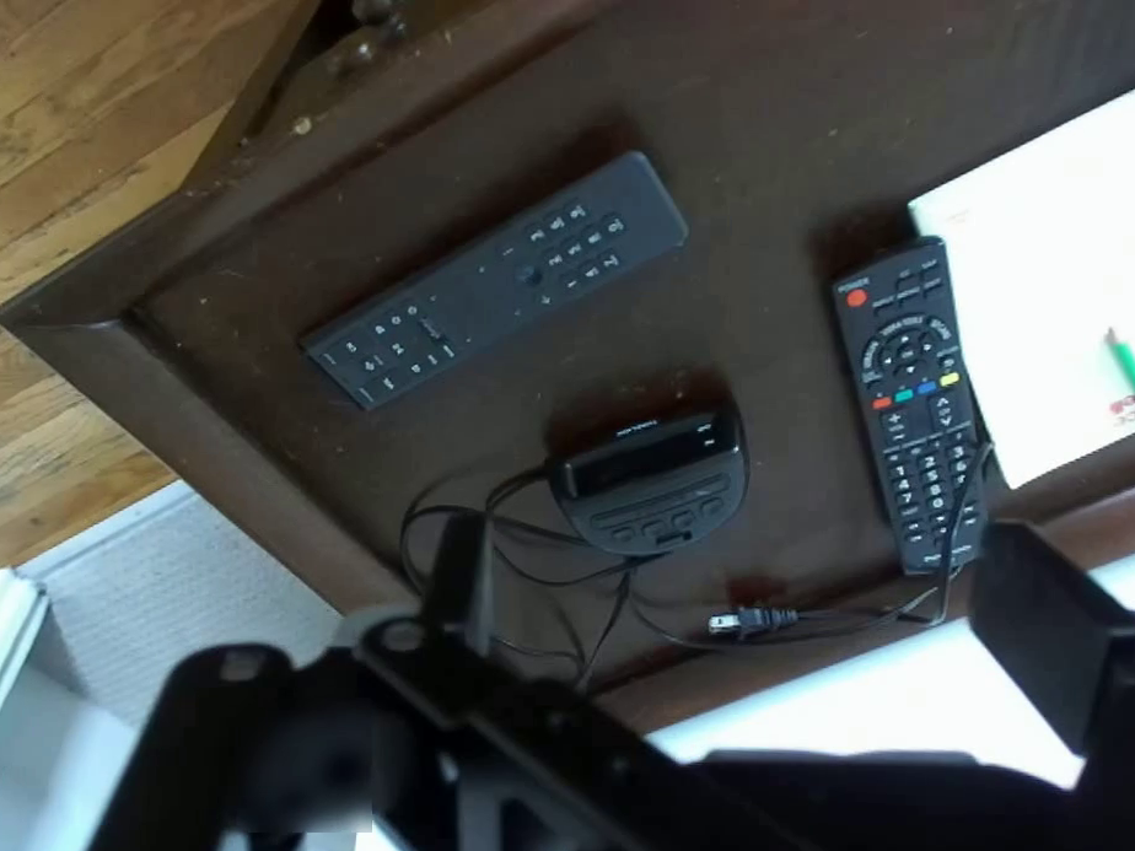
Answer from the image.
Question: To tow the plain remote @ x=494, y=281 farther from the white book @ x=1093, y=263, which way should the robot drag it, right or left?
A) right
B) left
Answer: B

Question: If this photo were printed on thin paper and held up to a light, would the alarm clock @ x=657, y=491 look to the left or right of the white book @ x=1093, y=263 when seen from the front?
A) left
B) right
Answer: A

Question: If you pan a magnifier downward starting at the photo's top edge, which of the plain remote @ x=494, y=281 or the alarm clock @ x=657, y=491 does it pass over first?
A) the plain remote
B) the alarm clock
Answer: A

